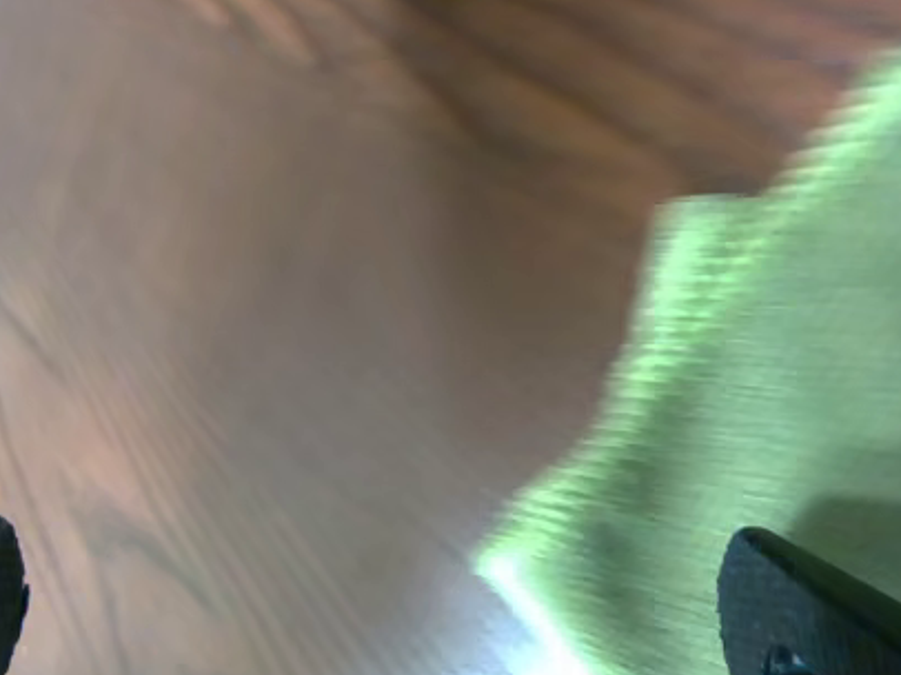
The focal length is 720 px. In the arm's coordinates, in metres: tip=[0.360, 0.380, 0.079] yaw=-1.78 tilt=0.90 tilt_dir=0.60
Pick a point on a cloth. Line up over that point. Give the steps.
Cloth: pixel (842, 409)
Going straight down, the gripper lands at: (632, 515)
Offset right in the picture ≈ 0.041 m
Offset up in the picture ≈ 0.023 m
Picture right, in the arm's axes = (cos(yaw), sin(yaw)) = (cos(-1.78), sin(-1.78)) = (-0.208, -0.978)
Picture up, in the arm's axes = (-sin(yaw), cos(yaw)) = (0.978, -0.208)
Move = offset right * picture right + offset up * picture up = 0.041 * (-0.208, -0.978) + 0.023 * (0.978, -0.208) = (0.014, -0.045) m
Target = tip + move = (0.360, 0.380) + (0.014, -0.045) = (0.374, 0.335) m
Distance to move = sqrt(0.014^2 + (-0.045)^2) = 0.047 m
Lined up before the move (within 0.02 m)? 0.047 >= 0.02, so no
